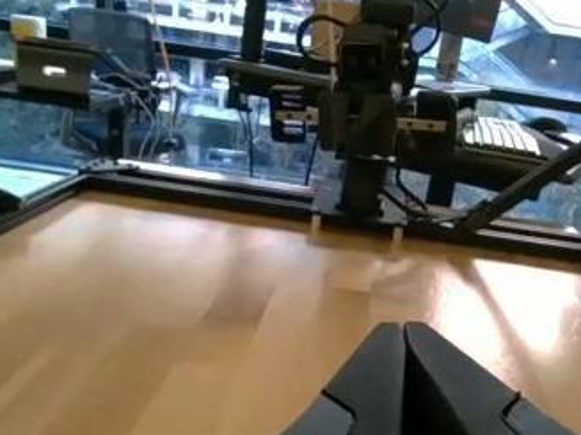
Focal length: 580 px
Let me know the depth of the spot at (45, 199).
Options: 38.9 cm | 21.1 cm | 71.7 cm | 131.9 cm
71.7 cm
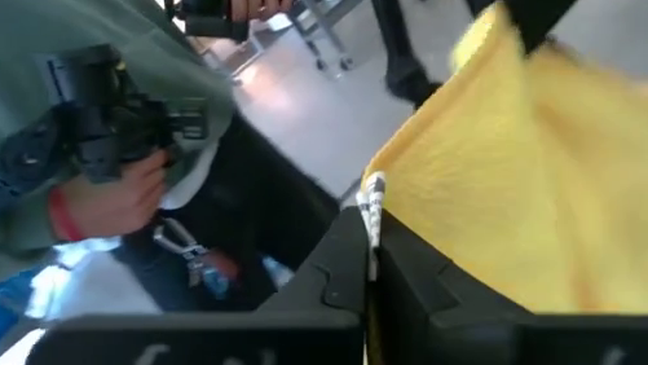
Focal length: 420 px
Let me know the depth of the spot at (355, 159).
Options: 244.9 cm | 87.7 cm | 123.5 cm | 173.9 cm
244.9 cm
